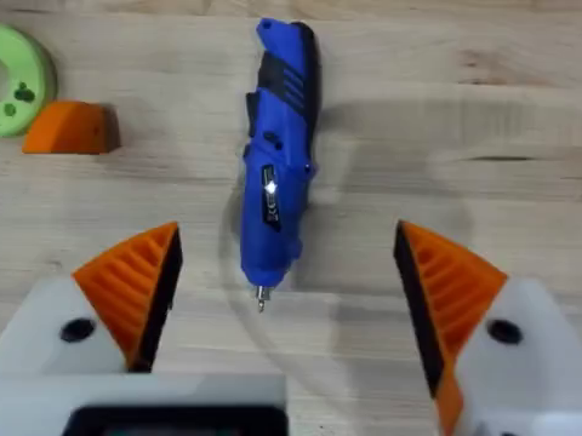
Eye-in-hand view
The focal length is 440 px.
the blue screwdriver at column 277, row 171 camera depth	328 millimetres
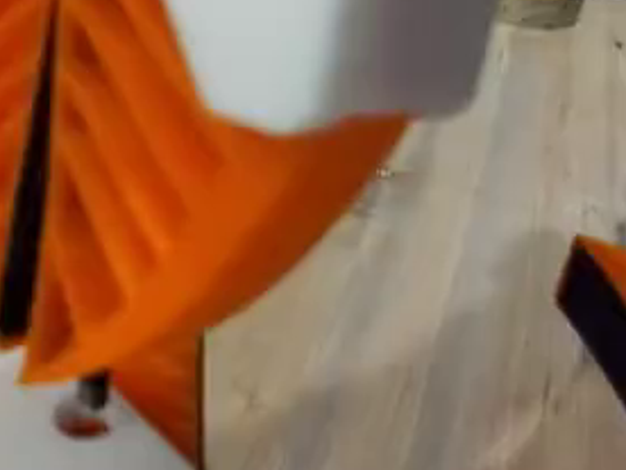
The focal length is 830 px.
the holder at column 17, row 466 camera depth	113 millimetres
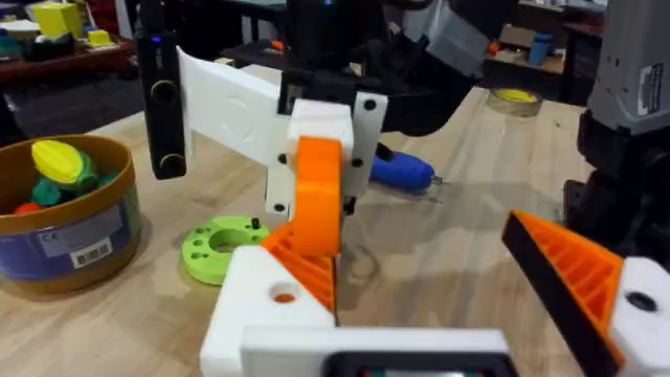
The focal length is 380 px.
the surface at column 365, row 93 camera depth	220 millimetres
